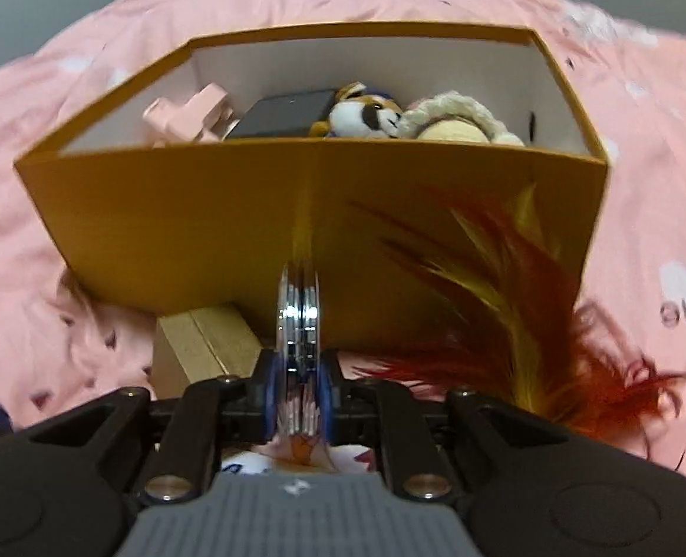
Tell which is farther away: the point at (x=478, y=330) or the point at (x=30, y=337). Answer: In this photo, of the point at (x=478, y=330) and the point at (x=30, y=337), the more distant one is the point at (x=30, y=337).
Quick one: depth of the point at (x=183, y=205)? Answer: Seen from the camera, the point at (x=183, y=205) lies at a depth of 7.3 inches.
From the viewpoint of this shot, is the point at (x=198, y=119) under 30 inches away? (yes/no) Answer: Yes
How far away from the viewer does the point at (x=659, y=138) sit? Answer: Relative to the camera, the point at (x=659, y=138) sits at a depth of 13.7 inches.
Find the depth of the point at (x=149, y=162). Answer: Measured from the camera, the point at (x=149, y=162) is 6.8 inches away.
